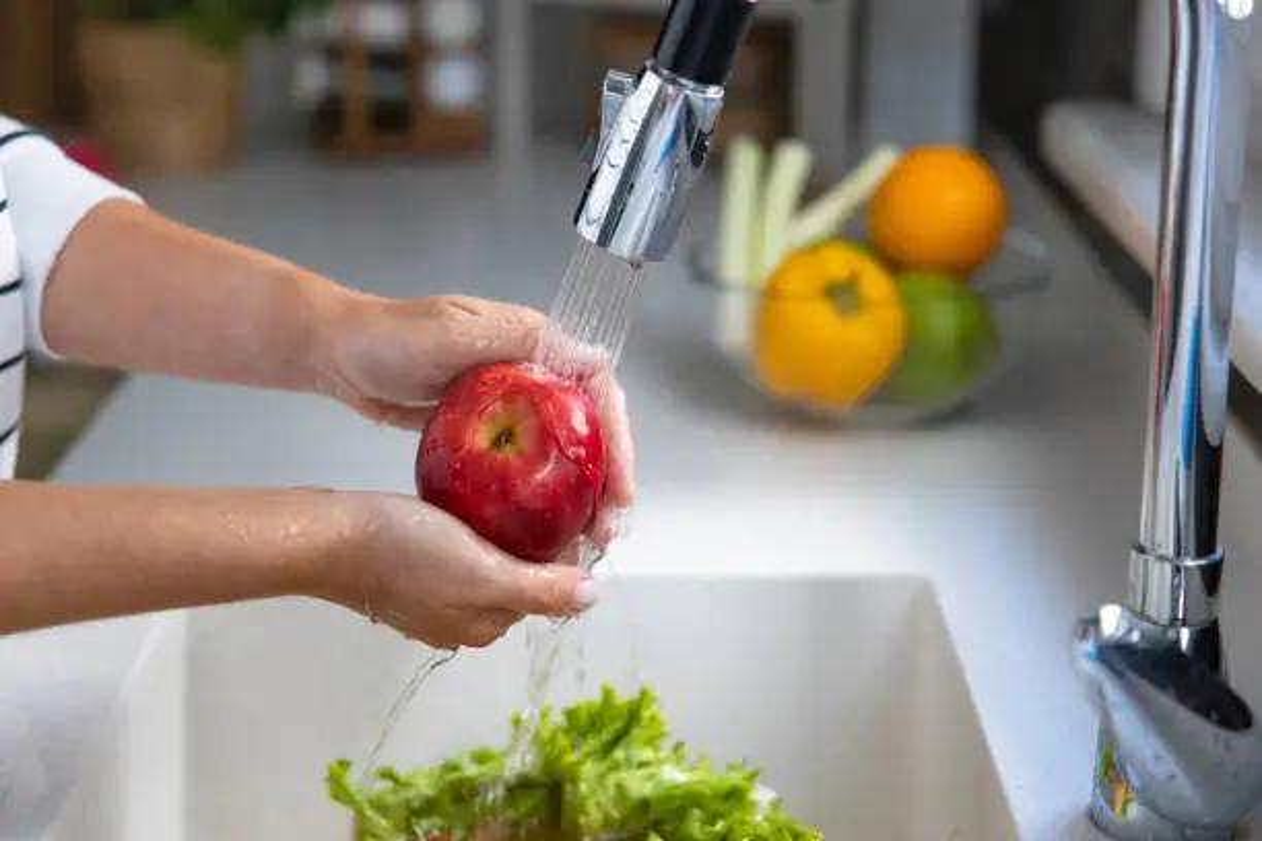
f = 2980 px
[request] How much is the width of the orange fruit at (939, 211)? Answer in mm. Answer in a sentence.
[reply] The physical width of the orange fruit at (939, 211) comes out to 77mm.
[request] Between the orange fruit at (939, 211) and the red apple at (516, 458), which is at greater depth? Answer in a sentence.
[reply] Of the orange fruit at (939, 211) and the red apple at (516, 458), the one sitting further away is the orange fruit.
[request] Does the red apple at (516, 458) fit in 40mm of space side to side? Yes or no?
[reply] no
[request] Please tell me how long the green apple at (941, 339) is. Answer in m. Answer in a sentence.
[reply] At full length, the green apple at (941, 339) measures close to 0.070m.
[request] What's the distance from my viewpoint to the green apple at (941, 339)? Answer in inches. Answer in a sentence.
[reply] Along the camera's viewing axis, the green apple at (941, 339) is 62.2in out.
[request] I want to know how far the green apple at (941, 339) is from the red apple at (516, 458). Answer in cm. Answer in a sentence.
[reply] The estimated distance from the red apple at (516, 458) to the green apple at (941, 339) is 44.4cm.
